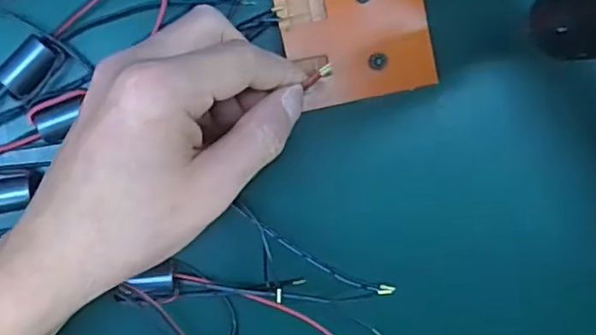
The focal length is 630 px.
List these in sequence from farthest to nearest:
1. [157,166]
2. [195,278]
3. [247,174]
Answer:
1. [195,278]
2. [247,174]
3. [157,166]

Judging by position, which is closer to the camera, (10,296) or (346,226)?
(10,296)

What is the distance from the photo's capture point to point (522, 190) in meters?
0.373

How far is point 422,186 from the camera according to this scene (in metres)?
0.364

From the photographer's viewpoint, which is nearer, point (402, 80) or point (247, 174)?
point (247, 174)

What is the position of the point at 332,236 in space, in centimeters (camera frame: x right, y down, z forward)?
(1.9, 3.8, 35.0)

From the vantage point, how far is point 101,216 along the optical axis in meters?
0.243

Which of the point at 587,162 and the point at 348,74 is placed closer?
the point at 348,74

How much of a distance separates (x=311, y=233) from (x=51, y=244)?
0.146 metres

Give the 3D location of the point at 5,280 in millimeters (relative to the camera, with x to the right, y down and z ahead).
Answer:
(-118, 45, 246)

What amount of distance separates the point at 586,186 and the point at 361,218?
0.133 meters

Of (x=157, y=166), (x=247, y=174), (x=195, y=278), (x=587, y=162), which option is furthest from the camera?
(x=587, y=162)

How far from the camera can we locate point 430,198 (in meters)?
0.367

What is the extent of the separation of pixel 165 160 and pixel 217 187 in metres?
0.027

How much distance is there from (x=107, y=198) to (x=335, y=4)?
16.0cm

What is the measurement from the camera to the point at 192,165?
254 mm

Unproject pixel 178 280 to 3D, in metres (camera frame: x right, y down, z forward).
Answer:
(-0.063, 0.059, 0.325)

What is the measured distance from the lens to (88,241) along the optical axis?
0.800ft

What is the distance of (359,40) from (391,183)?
8.4 cm

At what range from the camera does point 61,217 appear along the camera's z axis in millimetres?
246

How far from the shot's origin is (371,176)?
35.5 cm

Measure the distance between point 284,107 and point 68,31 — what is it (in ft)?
0.395

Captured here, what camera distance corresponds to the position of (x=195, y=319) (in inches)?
13.60
